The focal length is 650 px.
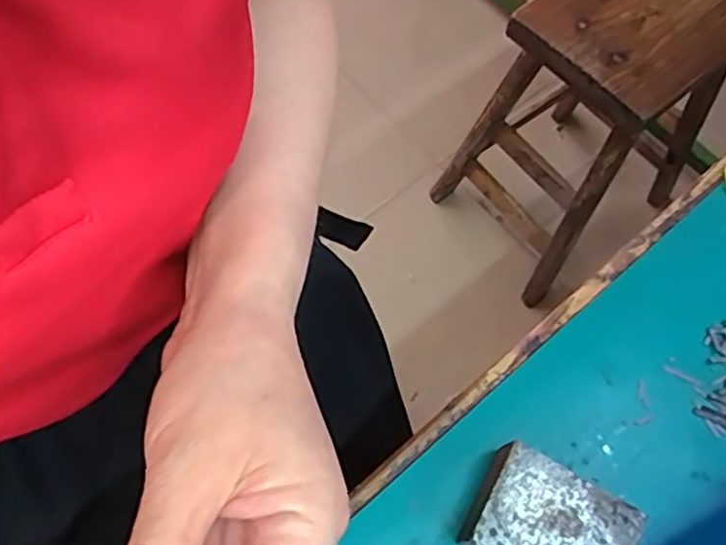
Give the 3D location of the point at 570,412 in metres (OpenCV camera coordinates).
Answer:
(0.091, 0.061, 0.286)

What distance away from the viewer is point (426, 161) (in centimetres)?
119.6

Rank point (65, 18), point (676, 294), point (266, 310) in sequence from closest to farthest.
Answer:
point (65, 18)
point (266, 310)
point (676, 294)

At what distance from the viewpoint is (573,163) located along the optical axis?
1241mm

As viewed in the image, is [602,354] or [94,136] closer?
[94,136]

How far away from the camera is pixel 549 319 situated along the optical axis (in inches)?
12.16

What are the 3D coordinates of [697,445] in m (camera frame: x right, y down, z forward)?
(0.145, 0.075, 0.283)

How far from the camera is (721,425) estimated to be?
0.285 meters

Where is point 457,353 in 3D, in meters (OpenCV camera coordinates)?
(0.158, 0.134, 1.081)

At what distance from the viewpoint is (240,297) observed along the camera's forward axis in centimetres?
22.1

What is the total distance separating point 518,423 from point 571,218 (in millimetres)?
700

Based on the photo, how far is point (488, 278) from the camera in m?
1.119

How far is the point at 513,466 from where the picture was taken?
0.818 ft

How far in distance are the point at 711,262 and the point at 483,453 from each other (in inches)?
6.08

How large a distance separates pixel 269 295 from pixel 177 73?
7.8 cm

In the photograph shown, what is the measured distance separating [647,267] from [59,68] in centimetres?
27.2

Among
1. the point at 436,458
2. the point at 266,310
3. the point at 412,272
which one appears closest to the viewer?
the point at 266,310

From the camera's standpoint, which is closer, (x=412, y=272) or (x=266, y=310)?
(x=266, y=310)

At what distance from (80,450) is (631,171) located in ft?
3.469

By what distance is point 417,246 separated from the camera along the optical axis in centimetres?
115.6

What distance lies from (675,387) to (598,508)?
78mm

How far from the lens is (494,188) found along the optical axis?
1056 millimetres
